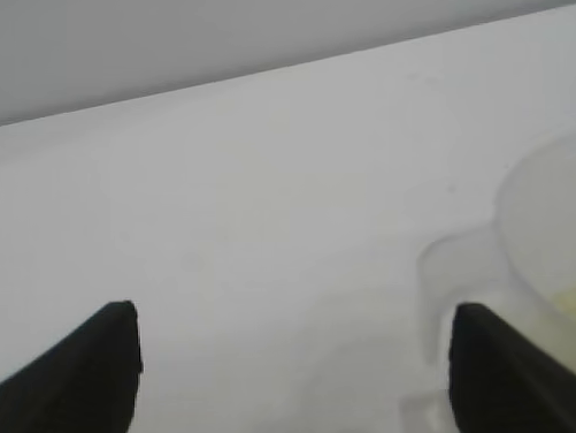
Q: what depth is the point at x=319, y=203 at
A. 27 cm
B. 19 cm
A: A
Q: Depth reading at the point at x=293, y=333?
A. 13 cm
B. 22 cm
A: B
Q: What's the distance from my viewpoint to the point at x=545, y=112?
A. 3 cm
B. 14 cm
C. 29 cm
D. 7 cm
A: C
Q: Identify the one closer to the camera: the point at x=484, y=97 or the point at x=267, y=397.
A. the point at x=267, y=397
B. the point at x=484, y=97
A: A
